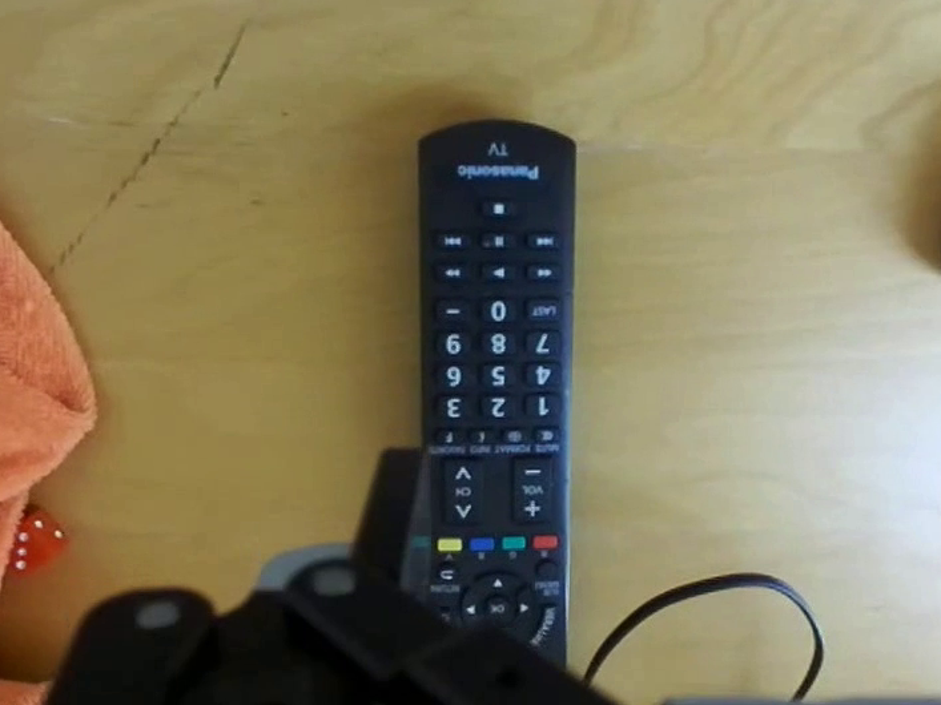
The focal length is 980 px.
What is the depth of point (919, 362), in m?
0.357
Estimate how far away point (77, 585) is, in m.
0.346
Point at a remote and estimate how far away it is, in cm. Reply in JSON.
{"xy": [498, 165], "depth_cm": 30.3}
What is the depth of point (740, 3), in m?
0.325
